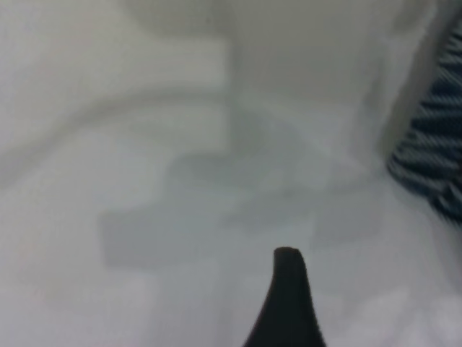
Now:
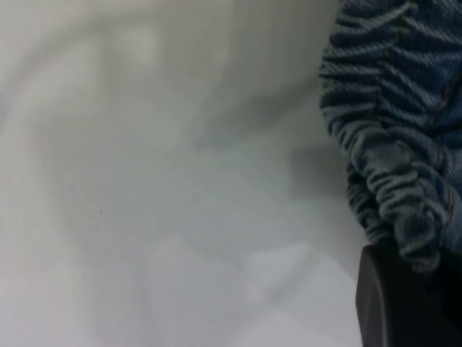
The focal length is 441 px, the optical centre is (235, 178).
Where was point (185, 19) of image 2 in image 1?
out of view
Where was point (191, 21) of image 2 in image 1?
out of view
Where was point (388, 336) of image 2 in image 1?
on the gripper
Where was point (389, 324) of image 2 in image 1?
on the gripper
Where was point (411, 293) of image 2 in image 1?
on the gripper
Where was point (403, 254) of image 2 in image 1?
on the gripper
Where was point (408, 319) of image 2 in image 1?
on the gripper
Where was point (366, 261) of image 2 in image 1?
on the gripper
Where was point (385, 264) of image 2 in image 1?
on the gripper
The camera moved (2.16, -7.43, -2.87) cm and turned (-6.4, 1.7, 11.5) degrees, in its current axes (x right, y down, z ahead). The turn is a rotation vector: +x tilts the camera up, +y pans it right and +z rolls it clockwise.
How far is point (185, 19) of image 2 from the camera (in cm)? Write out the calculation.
In image 1: out of view, so can't triangulate
Depth by eye ~ 21.5 cm
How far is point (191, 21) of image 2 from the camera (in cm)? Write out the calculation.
In image 1: out of view, so can't triangulate
Depth by eye ~ 21.5 cm
